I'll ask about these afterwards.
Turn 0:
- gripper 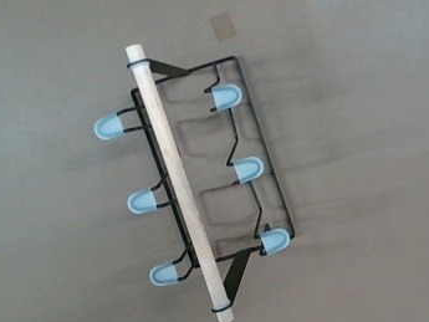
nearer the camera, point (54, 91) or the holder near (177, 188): holder near (177, 188)
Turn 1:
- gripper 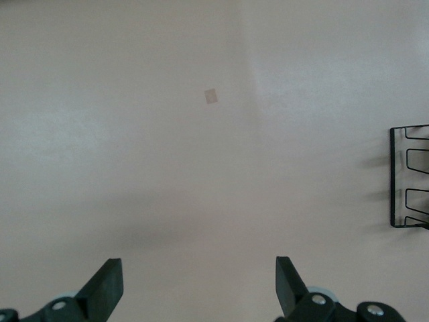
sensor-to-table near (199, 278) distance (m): 0.60
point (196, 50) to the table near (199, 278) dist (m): 0.51
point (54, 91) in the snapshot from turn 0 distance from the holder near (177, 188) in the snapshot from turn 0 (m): 0.27
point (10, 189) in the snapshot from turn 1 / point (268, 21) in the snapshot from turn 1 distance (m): 0.69
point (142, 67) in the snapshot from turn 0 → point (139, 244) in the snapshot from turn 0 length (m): 0.28
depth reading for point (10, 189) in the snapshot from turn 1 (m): 0.59
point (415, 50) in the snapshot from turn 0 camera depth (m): 0.53
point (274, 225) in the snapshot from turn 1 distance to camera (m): 0.59
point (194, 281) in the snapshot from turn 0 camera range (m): 0.61
